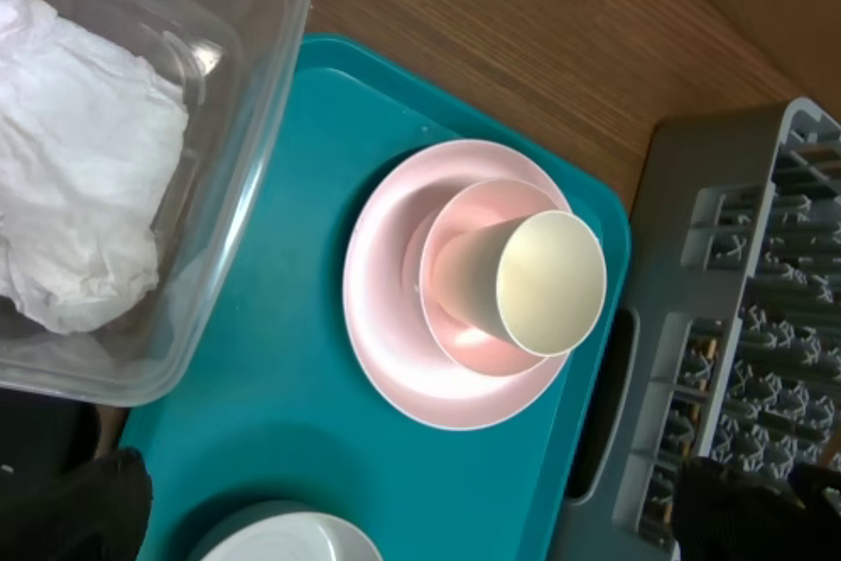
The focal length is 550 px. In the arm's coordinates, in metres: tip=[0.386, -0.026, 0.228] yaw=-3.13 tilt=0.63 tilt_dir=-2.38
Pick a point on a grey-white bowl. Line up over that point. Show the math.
Grey-white bowl: pixel (294, 558)
Going straight down, the gripper lands at: (211, 328)
Offset right in the picture ~ 0.045 m
Offset up in the picture ~ -0.140 m
Picture right, in the arm's axes = (cos(yaw), sin(yaw)) = (cos(-3.13), sin(-3.13)) = (-1.000, -0.012)
Picture up, in the arm's axes = (-sin(yaw), cos(yaw)) = (0.012, -1.000)
Move = offset right * picture right + offset up * picture up = 0.045 * (-1.000, -0.012) + (-0.140) * (0.012, -1.000) = (-0.047, 0.139) m
New position = tip + move = (0.386, -0.026) + (-0.047, 0.139) = (0.339, 0.113) m
Distance to move = sqrt((-0.047)**2 + 0.139**2) = 0.147 m
Lined up before the move (within 0.02 m)? 0.147 >= 0.02, so no
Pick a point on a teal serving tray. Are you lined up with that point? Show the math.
Teal serving tray: pixel (260, 435)
Going straight down, the gripper lands at: (211, 328)
Offset right in the picture ~ 0.026 m
Offset up in the picture ~ -0.063 m
Picture right, in the arm's axes = (cos(yaw), sin(yaw)) = (cos(-3.13), sin(-3.13)) = (-1.000, -0.012)
Picture up, in the arm's axes = (-sin(yaw), cos(yaw)) = (0.012, -1.000)
Move = offset right * picture right + offset up * picture up = 0.026 * (-1.000, -0.012) + (-0.063) * (0.012, -1.000) = (-0.027, 0.063) m
New position = tip + move = (0.386, -0.026) + (-0.027, 0.063) = (0.359, 0.037) m
Distance to move = sqrt((-0.027)**2 + 0.063**2) = 0.069 m
Lined up (within 0.02 m)? 0.069 >= 0.02, so no
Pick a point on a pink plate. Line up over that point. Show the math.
Pink plate: pixel (377, 316)
Going straight down, the gripper lands at: (211, 328)
Offset right in the picture ~ 0.094 m
Offset up in the picture ~ 0.004 m
Picture right, in the arm's axes = (cos(yaw), sin(yaw)) = (cos(-3.13), sin(-3.13)) = (-1.000, -0.012)
Picture up, in the arm's axes = (-sin(yaw), cos(yaw)) = (0.012, -1.000)
Move = offset right * picture right + offset up * picture up = 0.094 * (-1.000, -0.012) + 0.004 * (0.012, -1.000) = (-0.094, -0.005) m
New position = tip + move = (0.386, -0.026) + (-0.094, -0.005) = (0.292, -0.031) m
Distance to move = sqrt((-0.094)**2 + (-0.005)**2) = 0.094 m
Lined up before the move (within 0.02 m)? 0.094 >= 0.02, so no
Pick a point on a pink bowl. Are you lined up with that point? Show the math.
Pink bowl: pixel (483, 354)
Going straight down, the gripper lands at: (211, 328)
Offset right in the picture ~ 0.149 m
Offset up in the picture ~ -0.018 m
Picture right, in the arm's axes = (cos(yaw), sin(yaw)) = (cos(-3.13), sin(-3.13)) = (-1.000, -0.012)
Picture up, in the arm's axes = (-sin(yaw), cos(yaw)) = (0.012, -1.000)
Move = offset right * picture right + offset up * picture up = 0.149 * (-1.000, -0.012) + (-0.018) * (0.012, -1.000) = (-0.149, 0.016) m
New position = tip + move = (0.386, -0.026) + (-0.149, 0.016) = (0.237, -0.010) m
Distance to move = sqrt((-0.149)**2 + 0.016**2) = 0.150 m
Lined up (within 0.02 m)? 0.150 >= 0.02, so no
